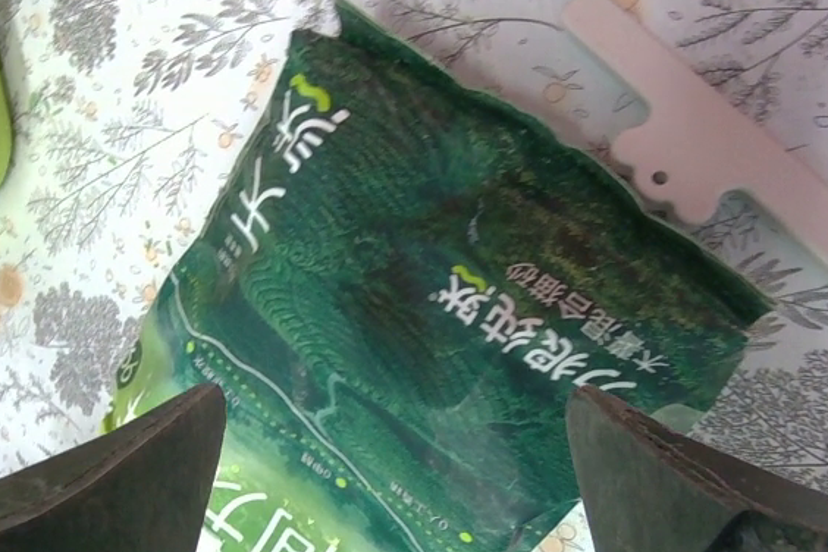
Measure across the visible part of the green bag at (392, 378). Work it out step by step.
Real span ≈ 19.1 cm
Edges: (195, 242), (573, 503)
Span in pixels = sqrt((573 - 195)^2 + (503 - 242)^2) = 459 px
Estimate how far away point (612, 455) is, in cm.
11.7
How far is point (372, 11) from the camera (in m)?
0.293
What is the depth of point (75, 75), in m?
0.385
